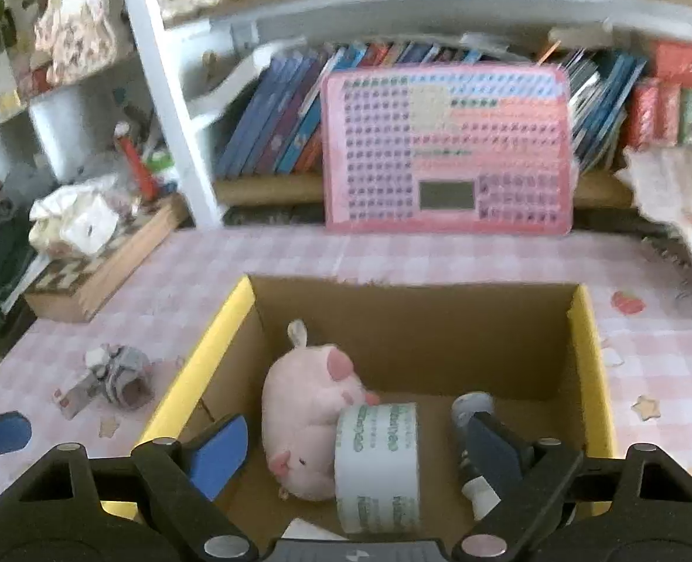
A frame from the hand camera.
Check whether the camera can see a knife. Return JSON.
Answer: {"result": false}
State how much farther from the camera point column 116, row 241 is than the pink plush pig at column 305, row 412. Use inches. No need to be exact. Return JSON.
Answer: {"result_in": 12}
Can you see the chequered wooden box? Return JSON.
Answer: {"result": true}
